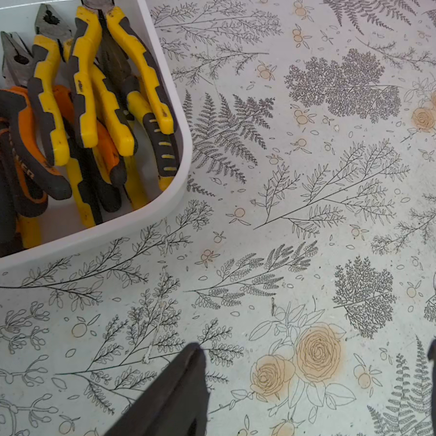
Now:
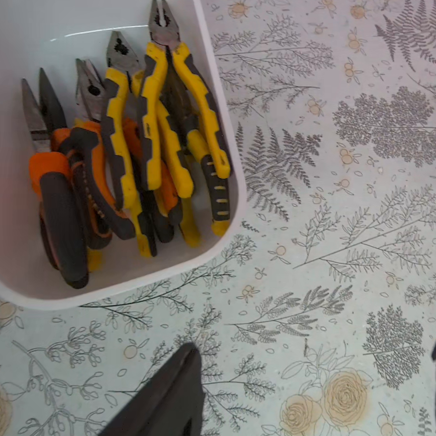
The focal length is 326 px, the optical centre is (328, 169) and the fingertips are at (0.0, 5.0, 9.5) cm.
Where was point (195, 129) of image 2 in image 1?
[136, 90]
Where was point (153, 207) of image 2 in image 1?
[94, 173]
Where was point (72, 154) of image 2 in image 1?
out of view
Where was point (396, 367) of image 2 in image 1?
[369, 316]
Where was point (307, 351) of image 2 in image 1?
[275, 310]
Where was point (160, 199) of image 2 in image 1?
[101, 163]
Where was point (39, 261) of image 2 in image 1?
out of view
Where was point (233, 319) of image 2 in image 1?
[193, 285]
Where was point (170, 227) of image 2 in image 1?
[116, 193]
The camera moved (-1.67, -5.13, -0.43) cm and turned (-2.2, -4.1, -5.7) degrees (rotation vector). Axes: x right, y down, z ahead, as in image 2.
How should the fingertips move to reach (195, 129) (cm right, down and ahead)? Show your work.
Match in image 1: (136, 90)
Lens distortion: small
Corrected for the turn = (136, 90) rotated by (2.2, 4.1, 5.7) degrees = (173, 63)
Shift in y = 63 - 129 = -66 px
Pixels from centre = 63 - 169 = -106 px
Depth = (focal length * move down - pixels from centre * move ahead) / shift = (326 * (-5.13) - (-106) * (-0.43)) / (-66) = (-1672.38 - 45.58) / (-66) = -1717.96 / (-66) = 26.0 cm
Right of the camera: about -10.6 cm
Down from the camera: about -3.0 cm
From the fingertips = (right, down, depth) - fingertips = (-10.6, -3.0, 26.0) - (0.0, 5.0, 9.5) = (-10.6, -8.0, 16.5) cm
Between the fingers? no
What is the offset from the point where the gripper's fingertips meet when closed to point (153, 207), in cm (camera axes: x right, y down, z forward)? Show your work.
Match in image 1: (94, 173)
Lens distortion: small
Corrected for the turn = (94, 173) rotated by (2.2, 4.1, 5.7) degrees = (129, 140)
Shift in y = 140 - 207 = -67 px
Pixels from centre = 140 - 169 = -29 px
Depth = (focal length * move down - pixels from centre * move ahead) / shift = (326 * (-5.13) - (-29) * (-0.43)) / (-67) = (-1672.38 - 12.47) / (-67) = -1684.85 / (-67) = 25.1 cm
Right of the camera: about -13.4 cm
Down from the camera: about 2.7 cm
From the fingertips = (right, down, depth) - fingertips = (-13.4, 2.7, 25.1) - (0.0, 5.0, 9.5) = (-13.4, -2.3, 15.6) cm
Between the fingers? no
